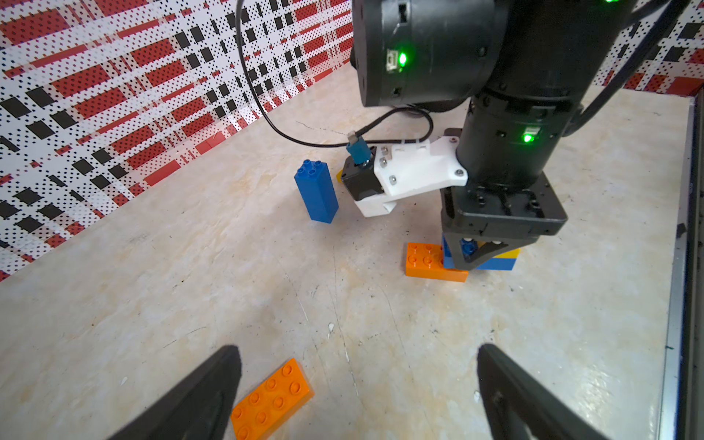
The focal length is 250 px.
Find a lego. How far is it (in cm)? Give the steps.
Location: (262, 411)
Edges: (256, 388), (284, 421)
Size in the image = sqrt((284 - 256)^2 + (421 - 388)^2) = 43 px
True size: about 3.5 cm
Depth = focal length * true size / size in the image = 250 * 3.5 / 43 = 20.3 cm
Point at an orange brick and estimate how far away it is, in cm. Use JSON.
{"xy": [424, 257], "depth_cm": 27.2}
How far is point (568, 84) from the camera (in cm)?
12.0
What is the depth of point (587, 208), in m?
0.302
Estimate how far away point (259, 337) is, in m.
0.262
